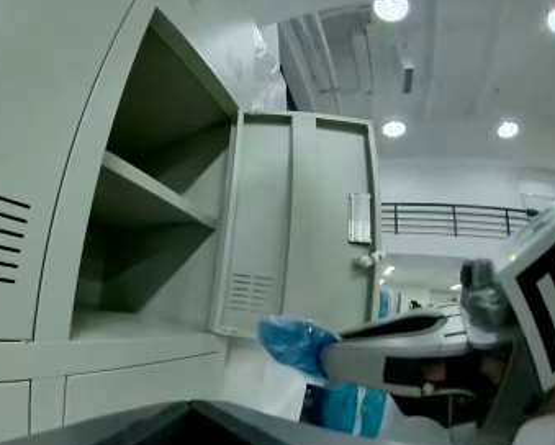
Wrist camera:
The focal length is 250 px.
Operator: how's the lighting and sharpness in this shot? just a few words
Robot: bright overhead lights, slightly soft
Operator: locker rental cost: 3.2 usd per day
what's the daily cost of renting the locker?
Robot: it costs 3.2 usd per day.
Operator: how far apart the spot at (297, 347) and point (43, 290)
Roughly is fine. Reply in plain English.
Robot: It comes to 198 mm.
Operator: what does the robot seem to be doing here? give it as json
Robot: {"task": "opening or closing a metal locker door"}
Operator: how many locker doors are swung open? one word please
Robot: one
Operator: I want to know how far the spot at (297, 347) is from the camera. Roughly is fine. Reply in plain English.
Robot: About 175 mm from the camera.
